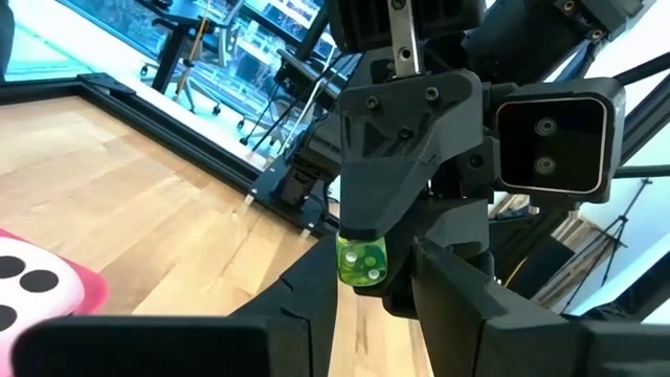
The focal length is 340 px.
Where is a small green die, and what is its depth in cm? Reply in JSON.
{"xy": [361, 263], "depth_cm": 10.1}
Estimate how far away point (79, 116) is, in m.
0.472
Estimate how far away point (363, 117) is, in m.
0.150
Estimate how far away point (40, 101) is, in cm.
45.2
